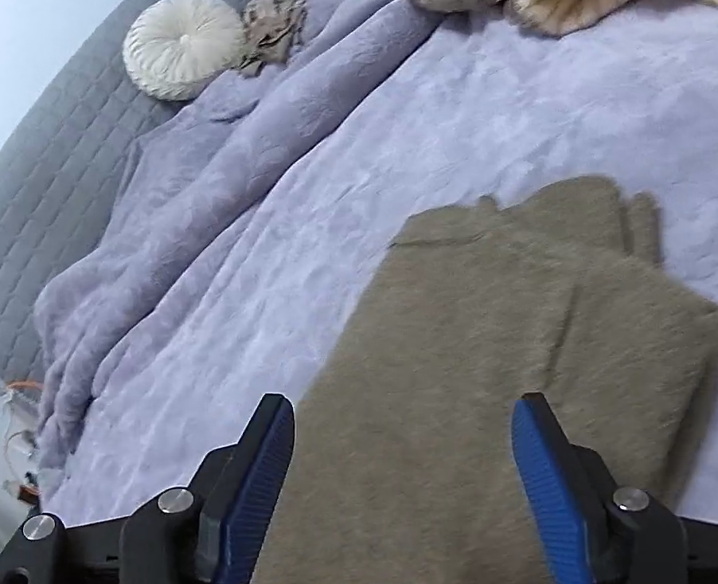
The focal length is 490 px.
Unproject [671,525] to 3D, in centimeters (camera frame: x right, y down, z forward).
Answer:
(5.1, 3.9, 6.2)

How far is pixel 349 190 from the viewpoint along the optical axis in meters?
0.451

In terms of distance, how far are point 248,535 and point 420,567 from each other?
0.130 metres

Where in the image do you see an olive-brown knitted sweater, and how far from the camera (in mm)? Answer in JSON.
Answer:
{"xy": [517, 375], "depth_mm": 204}

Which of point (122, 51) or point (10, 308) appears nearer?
point (10, 308)

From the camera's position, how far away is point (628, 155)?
225mm

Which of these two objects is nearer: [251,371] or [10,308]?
[251,371]

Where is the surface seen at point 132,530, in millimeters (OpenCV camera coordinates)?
(-39, 40, 69)

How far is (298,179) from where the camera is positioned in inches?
23.37

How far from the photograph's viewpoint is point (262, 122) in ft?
2.023

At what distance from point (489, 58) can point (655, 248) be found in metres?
0.297

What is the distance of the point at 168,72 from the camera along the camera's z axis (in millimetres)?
1201

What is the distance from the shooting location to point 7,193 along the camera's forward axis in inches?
43.29

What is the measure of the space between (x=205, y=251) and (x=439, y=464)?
0.530 m

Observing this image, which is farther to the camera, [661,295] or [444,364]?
[444,364]

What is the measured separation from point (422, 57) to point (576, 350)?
439 mm

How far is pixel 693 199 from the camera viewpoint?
189 millimetres

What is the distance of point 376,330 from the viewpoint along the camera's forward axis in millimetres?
276
